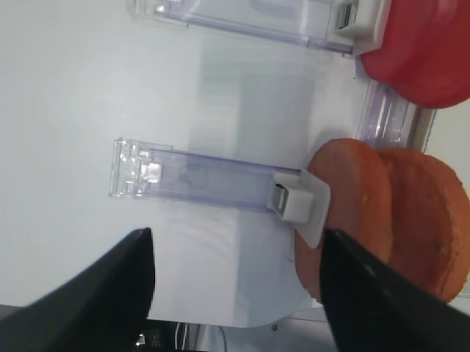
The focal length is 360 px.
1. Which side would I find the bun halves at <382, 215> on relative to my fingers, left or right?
right
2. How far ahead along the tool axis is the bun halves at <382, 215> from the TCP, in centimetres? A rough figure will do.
4
